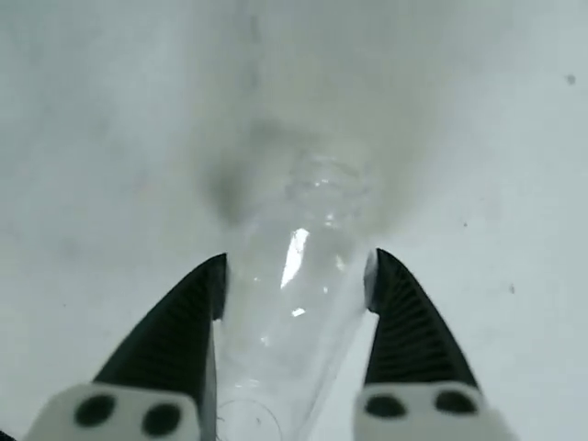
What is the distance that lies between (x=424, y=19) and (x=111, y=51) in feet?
0.308

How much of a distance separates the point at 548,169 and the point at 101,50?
142 millimetres

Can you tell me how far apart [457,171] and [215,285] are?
0.082 metres

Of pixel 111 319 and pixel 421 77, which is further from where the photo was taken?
pixel 111 319

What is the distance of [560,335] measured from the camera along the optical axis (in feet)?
0.493

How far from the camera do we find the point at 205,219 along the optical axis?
0.148 m

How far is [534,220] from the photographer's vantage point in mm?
134

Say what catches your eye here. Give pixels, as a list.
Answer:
- clear topless bottle (294, 304)

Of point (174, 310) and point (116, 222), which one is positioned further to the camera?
point (116, 222)

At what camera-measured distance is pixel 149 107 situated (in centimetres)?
13.4

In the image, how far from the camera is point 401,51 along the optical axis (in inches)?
4.68

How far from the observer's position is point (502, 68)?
118 millimetres

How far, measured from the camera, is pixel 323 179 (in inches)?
5.34

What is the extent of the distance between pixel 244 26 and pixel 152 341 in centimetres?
9.0

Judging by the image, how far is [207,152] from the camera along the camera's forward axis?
13.8 cm

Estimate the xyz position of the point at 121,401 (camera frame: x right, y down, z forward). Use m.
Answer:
(-0.032, 0.032, 0.074)

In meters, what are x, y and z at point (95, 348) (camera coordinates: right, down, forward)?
(-0.089, 0.055, 0.178)
